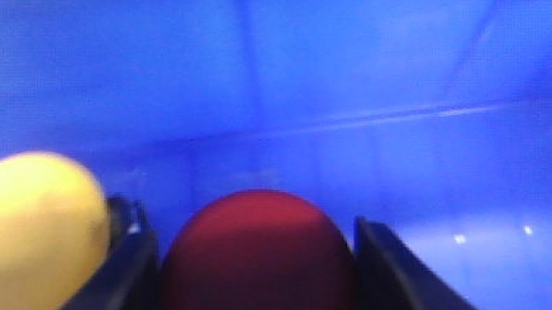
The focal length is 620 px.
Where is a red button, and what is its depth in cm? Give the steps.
Location: (258, 289)
Edges: (160, 293), (355, 293)
Size in the image = 355 − 160 = 195 px
True size ≈ 3.4 cm
Distance from the camera = focal length × true size ÷ size in the image = 620 × 3.4 ÷ 195 = 10.8 cm
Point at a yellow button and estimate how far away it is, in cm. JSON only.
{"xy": [19, 235], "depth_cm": 13.5}
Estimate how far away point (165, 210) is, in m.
0.194
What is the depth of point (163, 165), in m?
0.200
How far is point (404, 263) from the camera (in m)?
0.096
